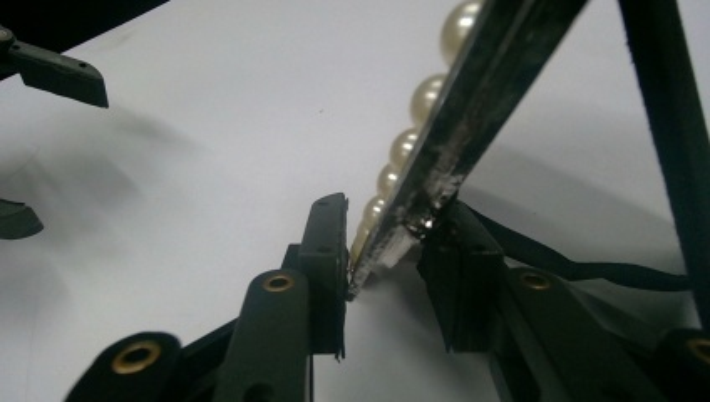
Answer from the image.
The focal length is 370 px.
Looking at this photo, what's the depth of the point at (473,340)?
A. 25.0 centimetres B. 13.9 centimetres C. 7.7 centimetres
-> C.
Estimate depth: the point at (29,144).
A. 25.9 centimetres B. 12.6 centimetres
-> A.
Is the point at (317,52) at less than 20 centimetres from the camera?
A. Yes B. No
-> B.
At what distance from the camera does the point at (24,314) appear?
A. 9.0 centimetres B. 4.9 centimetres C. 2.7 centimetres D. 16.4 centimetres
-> D.
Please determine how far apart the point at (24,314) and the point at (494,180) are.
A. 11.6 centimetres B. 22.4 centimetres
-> B.
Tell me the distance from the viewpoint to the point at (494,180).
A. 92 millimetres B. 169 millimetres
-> B.
